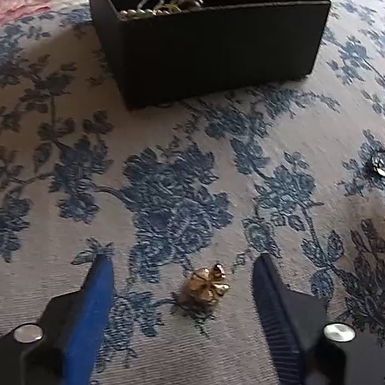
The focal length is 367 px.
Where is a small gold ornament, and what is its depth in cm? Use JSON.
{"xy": [207, 286], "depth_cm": 13.3}
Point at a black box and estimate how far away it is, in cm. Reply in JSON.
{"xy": [206, 29], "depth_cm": 17.5}
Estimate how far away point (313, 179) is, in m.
0.174
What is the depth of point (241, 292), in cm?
13.7
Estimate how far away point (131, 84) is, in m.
0.186
